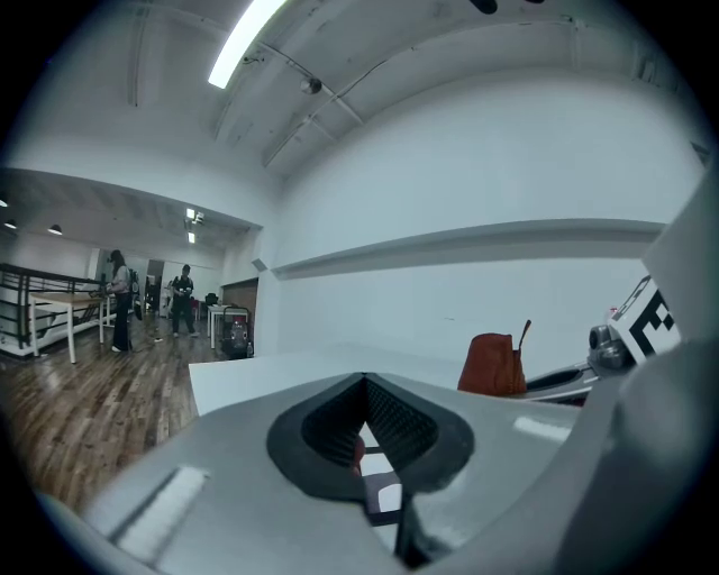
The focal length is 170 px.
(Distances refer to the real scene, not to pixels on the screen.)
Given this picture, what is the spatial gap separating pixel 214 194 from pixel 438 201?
251.4 centimetres

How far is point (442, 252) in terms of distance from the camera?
0.98 metres

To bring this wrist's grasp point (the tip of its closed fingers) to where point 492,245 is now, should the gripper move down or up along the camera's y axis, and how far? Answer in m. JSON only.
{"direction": "up", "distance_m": 0.295}

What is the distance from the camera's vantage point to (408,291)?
1096 millimetres

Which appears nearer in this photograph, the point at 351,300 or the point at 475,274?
the point at 475,274

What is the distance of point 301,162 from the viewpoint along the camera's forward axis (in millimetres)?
2015

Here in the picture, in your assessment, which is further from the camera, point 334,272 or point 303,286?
point 303,286

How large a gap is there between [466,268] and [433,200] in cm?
45.1

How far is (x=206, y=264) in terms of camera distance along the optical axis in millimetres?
4460

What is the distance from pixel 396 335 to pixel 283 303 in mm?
1602

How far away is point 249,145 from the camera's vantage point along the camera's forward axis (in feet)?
5.76

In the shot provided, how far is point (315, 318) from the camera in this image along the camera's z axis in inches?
65.62

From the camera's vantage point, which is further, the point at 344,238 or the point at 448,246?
the point at 344,238

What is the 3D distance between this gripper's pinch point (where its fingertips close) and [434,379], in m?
0.66

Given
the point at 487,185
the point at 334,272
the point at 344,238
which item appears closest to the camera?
the point at 487,185

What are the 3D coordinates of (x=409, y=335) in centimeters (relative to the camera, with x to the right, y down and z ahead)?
(31.3, 30.6, 105.8)

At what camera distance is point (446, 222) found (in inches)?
33.16

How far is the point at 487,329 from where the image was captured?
78.1 centimetres

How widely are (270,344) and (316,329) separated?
1010mm

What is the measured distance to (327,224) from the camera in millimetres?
1476

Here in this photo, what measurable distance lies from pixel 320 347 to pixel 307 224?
129.2 centimetres

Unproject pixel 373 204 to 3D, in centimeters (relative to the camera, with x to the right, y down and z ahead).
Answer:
(9.0, -61.7, 117.2)

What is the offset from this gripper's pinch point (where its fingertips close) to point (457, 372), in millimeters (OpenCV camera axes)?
(436, 334, 562)

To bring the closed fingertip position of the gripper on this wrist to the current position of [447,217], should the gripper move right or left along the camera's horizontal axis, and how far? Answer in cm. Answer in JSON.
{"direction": "right", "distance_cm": 47.0}

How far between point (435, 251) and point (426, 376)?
740 millimetres

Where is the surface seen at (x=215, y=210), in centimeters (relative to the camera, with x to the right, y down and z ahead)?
(-183.2, -97.9, 162.0)

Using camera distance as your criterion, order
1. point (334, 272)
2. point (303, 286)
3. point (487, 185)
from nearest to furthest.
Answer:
point (487, 185) < point (334, 272) < point (303, 286)
